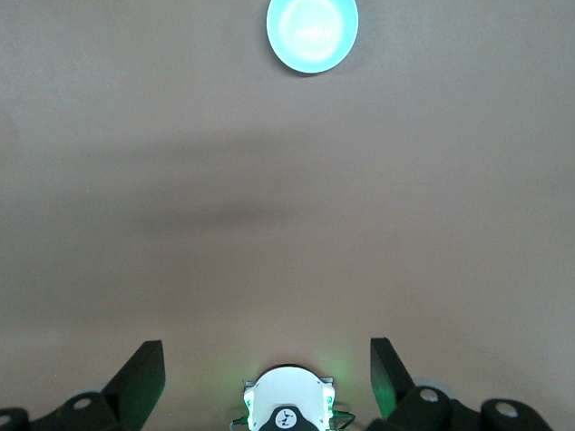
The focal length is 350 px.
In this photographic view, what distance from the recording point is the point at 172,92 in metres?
0.527

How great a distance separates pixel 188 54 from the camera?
509 mm

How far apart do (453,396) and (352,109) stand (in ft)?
2.058

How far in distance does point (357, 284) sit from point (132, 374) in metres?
0.550

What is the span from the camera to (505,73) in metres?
0.506

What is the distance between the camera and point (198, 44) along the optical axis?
1.654ft

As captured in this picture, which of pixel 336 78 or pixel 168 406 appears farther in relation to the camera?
pixel 168 406

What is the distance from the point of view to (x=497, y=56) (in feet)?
1.634

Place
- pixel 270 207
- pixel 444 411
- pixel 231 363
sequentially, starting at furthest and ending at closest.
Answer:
1. pixel 231 363
2. pixel 270 207
3. pixel 444 411

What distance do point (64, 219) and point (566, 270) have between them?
886 mm

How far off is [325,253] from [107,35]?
473mm

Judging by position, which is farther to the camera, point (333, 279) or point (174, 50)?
point (333, 279)

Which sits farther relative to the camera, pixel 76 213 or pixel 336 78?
pixel 76 213

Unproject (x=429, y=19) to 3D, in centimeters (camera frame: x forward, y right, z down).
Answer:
(48.6, 19.9, -27.5)

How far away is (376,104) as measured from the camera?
0.527 metres

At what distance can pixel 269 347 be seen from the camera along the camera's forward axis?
27.13 inches

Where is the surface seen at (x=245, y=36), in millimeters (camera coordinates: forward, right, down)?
(500, -60, -256)

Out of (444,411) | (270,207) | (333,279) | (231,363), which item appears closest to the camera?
(444,411)

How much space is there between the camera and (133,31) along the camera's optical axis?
500mm

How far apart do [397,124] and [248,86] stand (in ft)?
0.764

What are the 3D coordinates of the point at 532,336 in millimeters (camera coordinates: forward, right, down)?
(666, 474, 233)

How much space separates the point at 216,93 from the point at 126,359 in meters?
0.552

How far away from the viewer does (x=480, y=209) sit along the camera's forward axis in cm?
58.0
